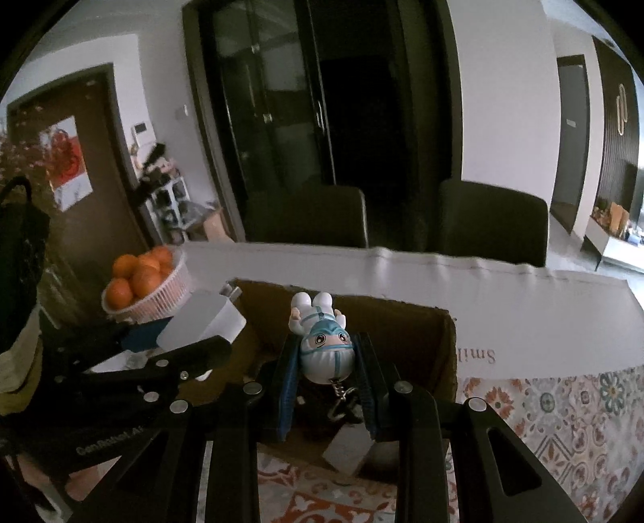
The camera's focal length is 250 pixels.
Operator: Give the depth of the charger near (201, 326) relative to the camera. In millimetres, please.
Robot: About 136 mm.
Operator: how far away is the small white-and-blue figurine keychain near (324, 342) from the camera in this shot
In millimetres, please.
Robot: About 101 mm.
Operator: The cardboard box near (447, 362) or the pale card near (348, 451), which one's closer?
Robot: The cardboard box.
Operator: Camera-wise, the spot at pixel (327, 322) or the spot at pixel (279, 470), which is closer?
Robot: The spot at pixel (327, 322).
